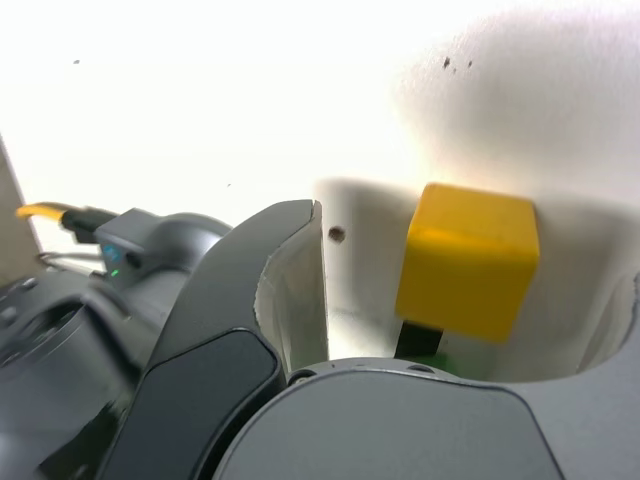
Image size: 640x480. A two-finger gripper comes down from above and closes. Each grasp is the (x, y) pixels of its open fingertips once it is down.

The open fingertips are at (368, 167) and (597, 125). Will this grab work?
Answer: No

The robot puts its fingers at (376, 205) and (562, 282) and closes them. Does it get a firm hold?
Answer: Yes

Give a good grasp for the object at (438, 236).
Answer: [[389, 231], [550, 262]]

